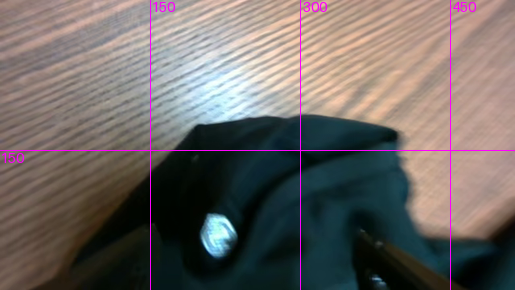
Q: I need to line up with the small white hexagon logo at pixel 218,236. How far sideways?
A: 19 mm left, approximately.
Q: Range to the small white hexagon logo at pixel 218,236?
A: Its depth is about 129 mm.
